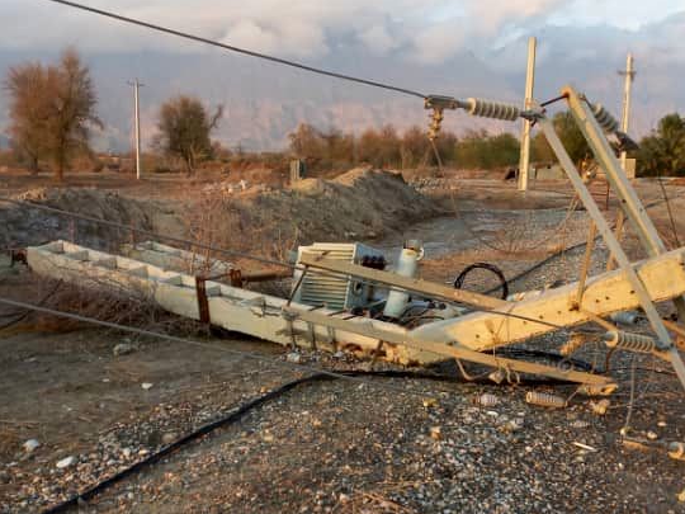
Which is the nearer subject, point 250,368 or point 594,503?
point 594,503

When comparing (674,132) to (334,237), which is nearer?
(334,237)

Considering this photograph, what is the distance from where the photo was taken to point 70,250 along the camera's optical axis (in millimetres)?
10488

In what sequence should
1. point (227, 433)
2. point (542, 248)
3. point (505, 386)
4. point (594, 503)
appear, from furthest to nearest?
point (542, 248) > point (505, 386) > point (227, 433) > point (594, 503)

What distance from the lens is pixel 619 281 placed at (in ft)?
19.6

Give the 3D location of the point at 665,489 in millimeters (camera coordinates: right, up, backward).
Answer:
(2147, -1553, -5605)

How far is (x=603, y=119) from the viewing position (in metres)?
6.02

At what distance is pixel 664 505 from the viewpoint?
5.35 m

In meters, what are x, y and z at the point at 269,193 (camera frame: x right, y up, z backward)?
(-1.96, 1.66, -22.46)

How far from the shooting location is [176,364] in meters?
8.47

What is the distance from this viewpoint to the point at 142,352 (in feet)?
29.4

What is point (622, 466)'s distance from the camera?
19.5 ft

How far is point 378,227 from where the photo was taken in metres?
24.3

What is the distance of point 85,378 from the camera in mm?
7952

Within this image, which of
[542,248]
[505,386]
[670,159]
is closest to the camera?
[505,386]

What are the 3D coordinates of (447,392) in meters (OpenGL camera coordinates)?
(0.90, -1.19, -7.27)

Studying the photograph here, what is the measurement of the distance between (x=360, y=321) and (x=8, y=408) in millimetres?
3236

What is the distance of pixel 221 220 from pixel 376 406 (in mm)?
7823

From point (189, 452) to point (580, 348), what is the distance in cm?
498

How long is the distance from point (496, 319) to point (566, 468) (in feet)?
5.04

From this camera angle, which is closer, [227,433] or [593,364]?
[227,433]

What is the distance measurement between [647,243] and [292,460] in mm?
2908

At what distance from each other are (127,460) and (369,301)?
376 centimetres
